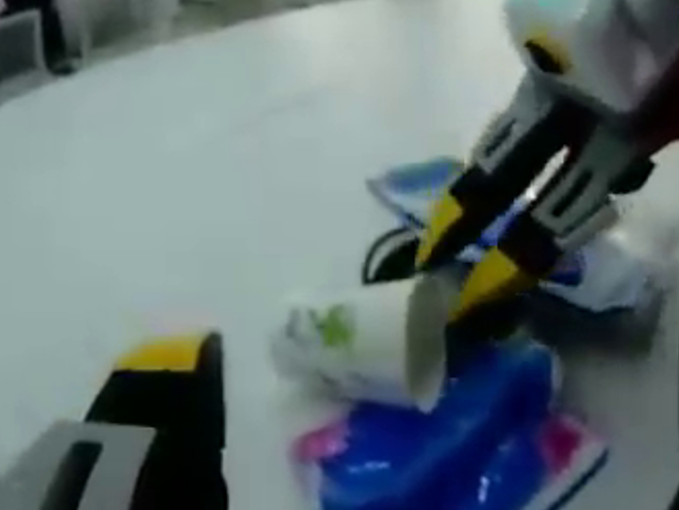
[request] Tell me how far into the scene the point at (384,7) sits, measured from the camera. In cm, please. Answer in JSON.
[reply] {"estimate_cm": 110.2}
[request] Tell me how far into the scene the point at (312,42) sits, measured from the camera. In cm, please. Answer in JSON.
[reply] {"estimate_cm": 83.5}
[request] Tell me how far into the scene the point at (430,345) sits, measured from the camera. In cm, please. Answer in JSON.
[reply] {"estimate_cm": 22.4}
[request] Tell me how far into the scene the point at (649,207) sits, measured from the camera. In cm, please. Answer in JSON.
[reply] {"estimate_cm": 33.3}
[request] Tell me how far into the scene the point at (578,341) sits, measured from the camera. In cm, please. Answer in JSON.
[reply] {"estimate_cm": 25.0}
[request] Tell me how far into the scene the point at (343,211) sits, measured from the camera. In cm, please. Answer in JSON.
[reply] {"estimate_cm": 38.4}
